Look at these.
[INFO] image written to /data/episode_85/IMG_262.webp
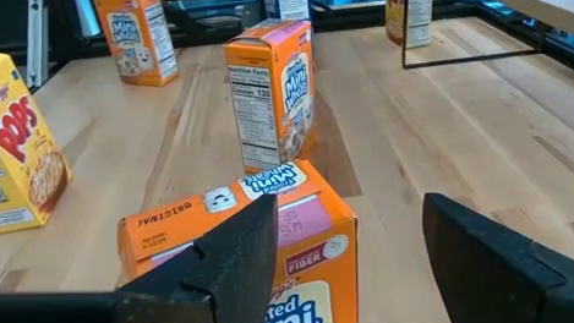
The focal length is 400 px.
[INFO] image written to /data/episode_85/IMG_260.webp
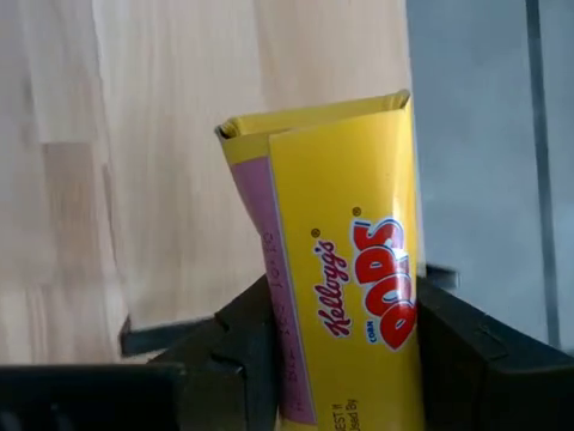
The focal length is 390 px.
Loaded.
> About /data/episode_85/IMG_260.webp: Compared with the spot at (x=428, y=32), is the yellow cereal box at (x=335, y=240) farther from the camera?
nope
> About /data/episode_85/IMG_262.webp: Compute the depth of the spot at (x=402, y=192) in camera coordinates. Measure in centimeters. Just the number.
32.1
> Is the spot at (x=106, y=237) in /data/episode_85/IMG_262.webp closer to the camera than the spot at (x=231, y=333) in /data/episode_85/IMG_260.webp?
nope
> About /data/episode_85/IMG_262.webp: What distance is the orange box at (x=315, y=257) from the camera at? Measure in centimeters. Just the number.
13.2
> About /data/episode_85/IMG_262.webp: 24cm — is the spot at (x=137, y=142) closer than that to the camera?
nope
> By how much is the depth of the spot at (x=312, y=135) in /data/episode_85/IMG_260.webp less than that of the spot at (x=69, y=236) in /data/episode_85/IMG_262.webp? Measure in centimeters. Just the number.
25.5
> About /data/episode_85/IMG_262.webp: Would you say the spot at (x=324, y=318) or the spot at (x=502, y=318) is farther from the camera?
spot at (x=324, y=318)
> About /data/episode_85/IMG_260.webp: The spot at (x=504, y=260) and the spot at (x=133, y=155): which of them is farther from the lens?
spot at (x=504, y=260)
